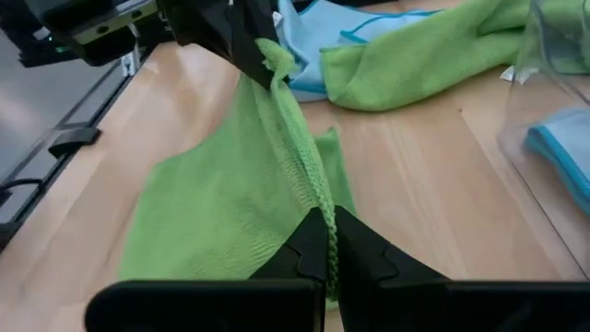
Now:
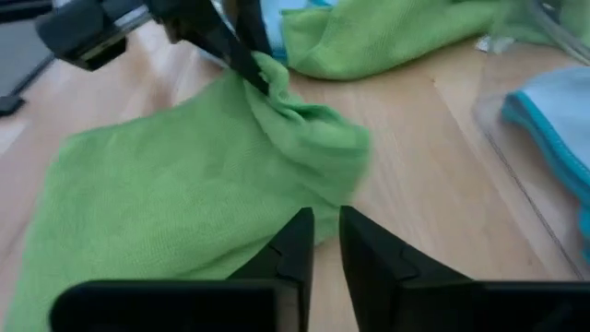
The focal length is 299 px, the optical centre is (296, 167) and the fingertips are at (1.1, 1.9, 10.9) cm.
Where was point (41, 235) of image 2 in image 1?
[131, 253]
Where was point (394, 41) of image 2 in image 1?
[423, 74]
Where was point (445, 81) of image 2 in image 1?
[472, 111]
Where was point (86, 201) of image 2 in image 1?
[163, 222]
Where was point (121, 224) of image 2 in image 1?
[186, 241]
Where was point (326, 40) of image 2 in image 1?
[361, 74]
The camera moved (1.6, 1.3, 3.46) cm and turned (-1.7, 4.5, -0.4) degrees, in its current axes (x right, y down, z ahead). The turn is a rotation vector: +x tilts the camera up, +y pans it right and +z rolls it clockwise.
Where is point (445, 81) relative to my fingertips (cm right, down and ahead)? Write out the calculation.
Same point in image 1: (472, 111)
Lens distortion: small
Without the rotation = (472, 111) rotated by (1.7, -4.5, 0.4) degrees = (443, 105)
Disparity in y = 105 − 81 = 24 px
Pixels from centre = 105 − 167 = -62 px
Depth = (focal length × move down − pixels from centre × move ahead) / disparity = (299 × 1.3 − (-62) × 3.46) / 24 = (388.7 − (-214.52)) / 24 = 603.22 / 24 = 25.1 cm
Right of the camera ≈ 12.6 cm
Down from the camera ≈ -7.3 cm
From the fingertips = (right, down, depth) − fingertips = (12.6, -7.3, 25.1) − (1.1, 1.9, 10.9) = (11.5, -9.2, 14.2) cm
Is that point where the fingertips would close? no
